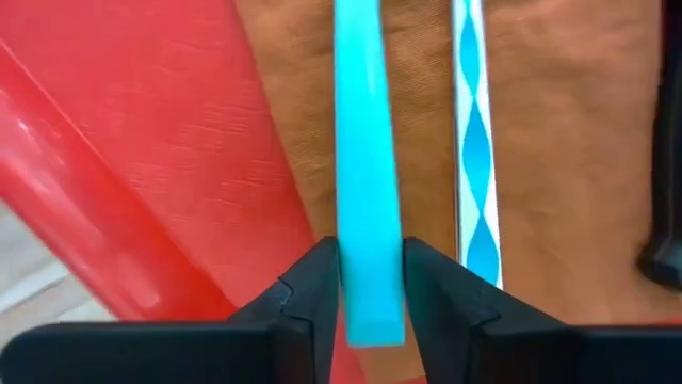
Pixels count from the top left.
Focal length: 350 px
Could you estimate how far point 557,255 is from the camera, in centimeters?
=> Close to 11.8 cm.
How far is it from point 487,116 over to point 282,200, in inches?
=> Best guess: 2.7 in.
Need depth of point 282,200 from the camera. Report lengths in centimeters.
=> 11.6 cm, roughly.
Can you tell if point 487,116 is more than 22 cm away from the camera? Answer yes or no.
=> No.
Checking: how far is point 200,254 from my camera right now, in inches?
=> The camera is 4.7 in from point 200,254.
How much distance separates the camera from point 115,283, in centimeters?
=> Close to 11.1 cm.
